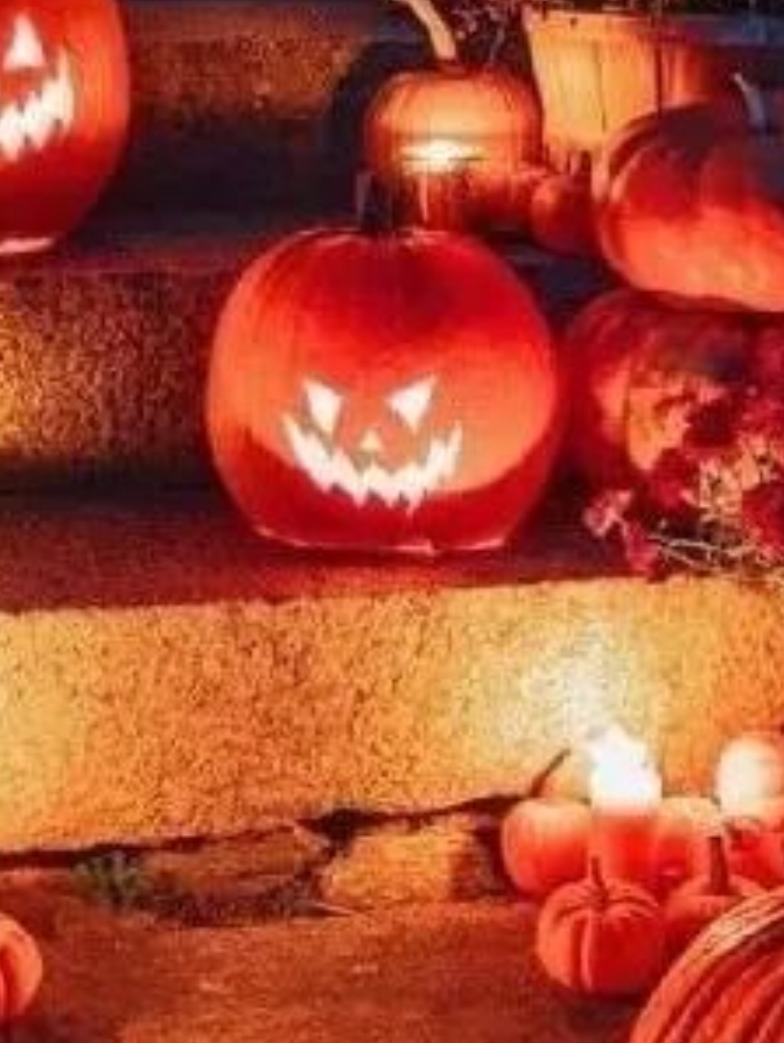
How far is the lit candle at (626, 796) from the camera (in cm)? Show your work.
Endpoints: (625, 729), (625, 884)
Real span ≈ 17.0 cm
Span in the image = 884 − 729 = 155 px
Focal length ≈ 3350 px
Depth = focal length × real span / span in the image = 3350 × 17.0 / 155 = 367.4 cm
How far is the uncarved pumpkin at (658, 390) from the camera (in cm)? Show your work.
Endpoints: (625, 288), (625, 487)
Real span ≈ 24.6 cm
Span in the image = 487 − 288 = 199 px
Depth = focal length × real span / span in the image = 3350 × 24.6 / 199 = 414.1 cm
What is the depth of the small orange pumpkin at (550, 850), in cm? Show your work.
Endpoints: (541, 798), (540, 902)
Real span ≈ 11.7 cm
Span in the image = √((541 − 540)² + (902 − 798)²) = 104 px
Depth = focal length × real span / span in the image = 3350 × 11.7 / 104 = 376.9 cm
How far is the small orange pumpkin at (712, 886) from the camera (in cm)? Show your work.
Endpoints: (724, 828), (674, 955)
Real span ≈ 14.3 cm
Span in the image = √((724 − 674)² + (955 − 828)²) = 136 px
Depth = focal length × real span / span in the image = 3350 × 14.3 / 136 = 352.2 cm
